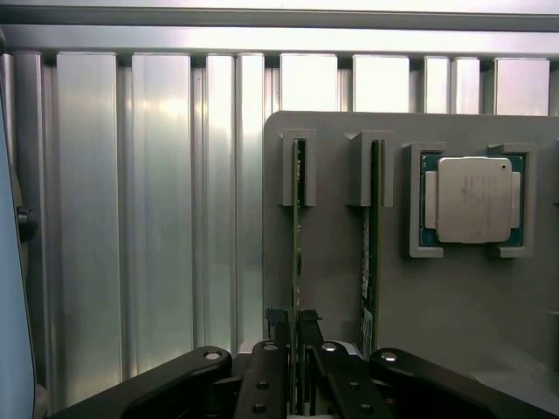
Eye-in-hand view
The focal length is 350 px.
### Where along the depth axis is the slatted table located at (157, 218), counting from the camera? A rough figure will do.
18 cm

### Can you estimate how far the slatted table located at (157, 218) is from the surface at (166, 18)? A rough figure will do.
11 cm

### Find the distance between the surface at (166, 18) and the camera. A rough figure will do.
18 cm

### How much distance separates the camera from the surface at (461, 336)? A rough figure will do.
19 cm

### Give the depth of the surface at (131, 207) relative to the camera. A rough figure will do.
18 cm

### Using depth, how far is the surface at (245, 265) from the surface at (131, 207)? A rough figure will do.
7 cm

### How far back from the lens is the surface at (72, 82)? A rough figure will do.
18 cm

